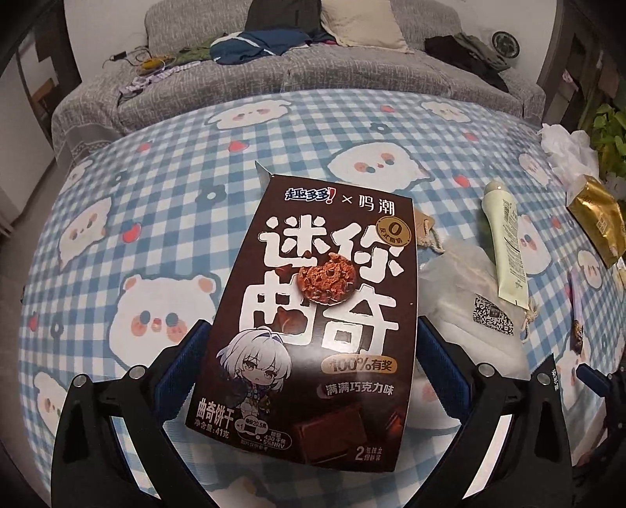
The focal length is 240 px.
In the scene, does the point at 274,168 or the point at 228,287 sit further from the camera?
the point at 274,168

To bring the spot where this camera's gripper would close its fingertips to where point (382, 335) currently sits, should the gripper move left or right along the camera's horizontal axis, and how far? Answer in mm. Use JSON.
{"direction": "right", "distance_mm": 31}

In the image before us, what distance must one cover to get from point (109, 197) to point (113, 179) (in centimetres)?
3.9

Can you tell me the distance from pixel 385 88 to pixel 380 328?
0.900 meters

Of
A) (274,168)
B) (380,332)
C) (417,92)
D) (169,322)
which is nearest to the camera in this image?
(380,332)

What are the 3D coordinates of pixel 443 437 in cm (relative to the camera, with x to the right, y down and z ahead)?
(8.5, 11.6, 10.4)

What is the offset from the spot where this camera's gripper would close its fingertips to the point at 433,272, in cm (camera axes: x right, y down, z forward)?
(8.6, -2.4, 2.2)

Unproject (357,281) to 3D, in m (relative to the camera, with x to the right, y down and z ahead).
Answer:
(0.022, 0.012, 0.110)

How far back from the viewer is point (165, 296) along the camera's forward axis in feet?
0.495

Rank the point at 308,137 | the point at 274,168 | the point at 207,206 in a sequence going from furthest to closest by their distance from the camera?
the point at 308,137
the point at 274,168
the point at 207,206

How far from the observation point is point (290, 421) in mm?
76

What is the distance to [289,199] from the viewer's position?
13.6 cm

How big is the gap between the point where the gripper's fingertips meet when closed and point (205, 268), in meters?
0.087

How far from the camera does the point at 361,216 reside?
0.429ft

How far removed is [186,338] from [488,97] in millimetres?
1320

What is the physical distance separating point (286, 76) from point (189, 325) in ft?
2.549

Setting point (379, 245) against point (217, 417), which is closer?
point (217, 417)

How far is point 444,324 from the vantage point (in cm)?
10.3

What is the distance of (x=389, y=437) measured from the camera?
71 millimetres

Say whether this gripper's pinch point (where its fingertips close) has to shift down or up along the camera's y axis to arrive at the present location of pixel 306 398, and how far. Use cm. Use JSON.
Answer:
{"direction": "down", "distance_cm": 2.0}

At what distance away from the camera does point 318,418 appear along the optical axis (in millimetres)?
77

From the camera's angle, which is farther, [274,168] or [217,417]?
[274,168]

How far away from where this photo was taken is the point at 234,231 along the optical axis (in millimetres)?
180

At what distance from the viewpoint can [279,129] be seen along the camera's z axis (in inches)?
10.04

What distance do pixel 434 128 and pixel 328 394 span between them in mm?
350

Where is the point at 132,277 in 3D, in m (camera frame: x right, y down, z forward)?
(-0.146, 0.017, 0.157)

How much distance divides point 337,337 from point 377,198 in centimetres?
8.5
